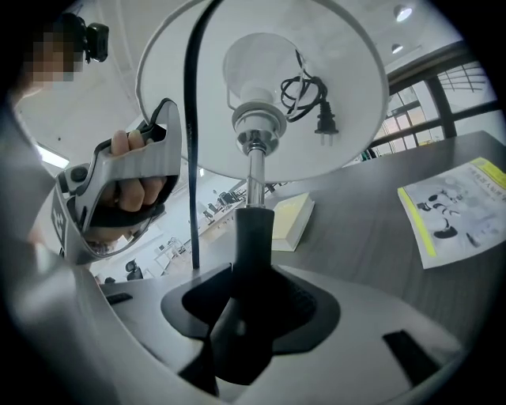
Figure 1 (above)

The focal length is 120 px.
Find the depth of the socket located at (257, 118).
9.6 centimeters.
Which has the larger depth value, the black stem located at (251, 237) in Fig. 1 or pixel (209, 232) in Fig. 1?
Pixel (209, 232) in Fig. 1.
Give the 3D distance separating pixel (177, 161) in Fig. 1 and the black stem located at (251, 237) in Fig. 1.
9.4 centimeters.
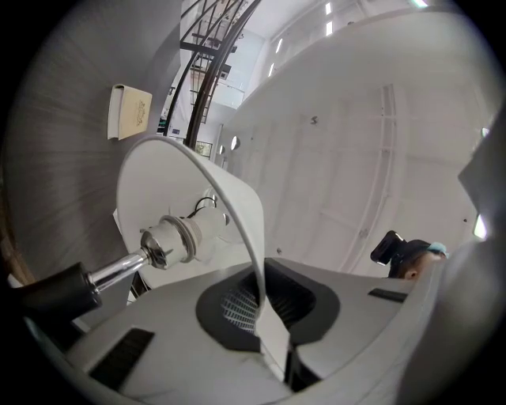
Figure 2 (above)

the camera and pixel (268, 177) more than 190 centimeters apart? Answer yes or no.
Yes.
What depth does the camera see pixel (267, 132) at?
337.2 centimeters.
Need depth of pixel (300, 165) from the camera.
272.2 centimeters.
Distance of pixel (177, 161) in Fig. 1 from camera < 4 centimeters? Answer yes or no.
No.
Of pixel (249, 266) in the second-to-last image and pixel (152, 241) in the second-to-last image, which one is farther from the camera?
Pixel (152, 241) in the second-to-last image.
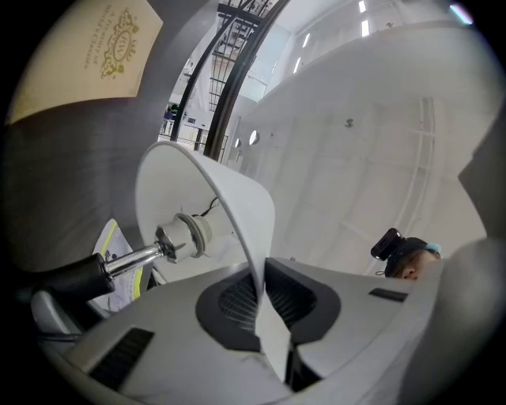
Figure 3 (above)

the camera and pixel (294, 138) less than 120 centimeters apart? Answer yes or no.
No.
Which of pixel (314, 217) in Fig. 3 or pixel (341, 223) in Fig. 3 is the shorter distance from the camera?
Pixel (341, 223) in Fig. 3.
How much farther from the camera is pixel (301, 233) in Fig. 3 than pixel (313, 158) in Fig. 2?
41.4 centimeters.
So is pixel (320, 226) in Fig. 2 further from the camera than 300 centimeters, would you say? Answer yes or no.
No.
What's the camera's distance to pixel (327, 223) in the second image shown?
217.8 centimeters.
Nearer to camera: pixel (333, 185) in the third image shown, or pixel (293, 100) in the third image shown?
Pixel (333, 185) in the third image shown.
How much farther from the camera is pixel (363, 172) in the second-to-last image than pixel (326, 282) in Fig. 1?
142.8 centimeters.
